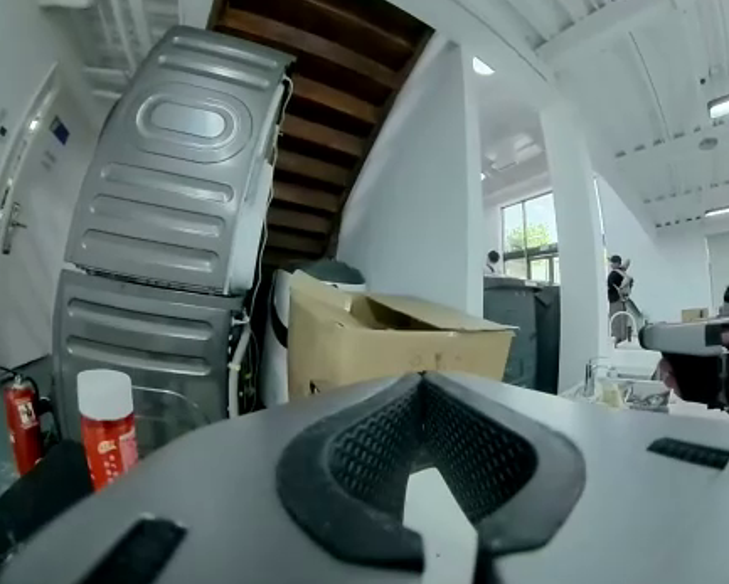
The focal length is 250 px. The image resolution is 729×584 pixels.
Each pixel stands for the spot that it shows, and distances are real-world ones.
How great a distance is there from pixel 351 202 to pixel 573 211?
6.273 feet

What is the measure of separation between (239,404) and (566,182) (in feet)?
6.64

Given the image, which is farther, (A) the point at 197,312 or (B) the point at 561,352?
(B) the point at 561,352

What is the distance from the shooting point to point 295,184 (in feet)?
6.49

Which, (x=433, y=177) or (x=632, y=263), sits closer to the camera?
(x=433, y=177)

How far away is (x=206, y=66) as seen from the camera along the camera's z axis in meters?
0.57

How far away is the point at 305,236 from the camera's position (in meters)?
2.42

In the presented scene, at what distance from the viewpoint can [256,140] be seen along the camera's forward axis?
0.68 metres

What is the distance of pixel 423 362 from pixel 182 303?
61.6 cm

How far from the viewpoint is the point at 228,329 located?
2.211ft

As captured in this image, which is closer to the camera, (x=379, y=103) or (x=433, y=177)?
(x=433, y=177)

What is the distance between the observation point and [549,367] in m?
1.37

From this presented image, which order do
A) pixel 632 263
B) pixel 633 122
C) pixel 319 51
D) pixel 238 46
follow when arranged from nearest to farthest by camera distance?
pixel 238 46 < pixel 319 51 < pixel 633 122 < pixel 632 263

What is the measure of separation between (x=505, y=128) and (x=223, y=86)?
11.375 ft

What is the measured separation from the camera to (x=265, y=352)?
139.1cm

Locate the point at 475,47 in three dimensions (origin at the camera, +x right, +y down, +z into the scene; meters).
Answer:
(0.593, -1.419, 0.974)

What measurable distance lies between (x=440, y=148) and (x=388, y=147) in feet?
2.42

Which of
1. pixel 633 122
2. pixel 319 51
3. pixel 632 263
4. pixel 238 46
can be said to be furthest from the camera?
pixel 632 263

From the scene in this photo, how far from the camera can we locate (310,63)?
3.896ft

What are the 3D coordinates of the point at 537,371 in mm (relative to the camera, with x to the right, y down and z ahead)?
(1040, 529, 1334)

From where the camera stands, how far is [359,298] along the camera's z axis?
1087mm

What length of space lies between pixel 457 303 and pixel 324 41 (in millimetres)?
1682

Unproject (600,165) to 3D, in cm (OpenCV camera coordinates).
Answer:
(257.4, -134.1, 183.4)
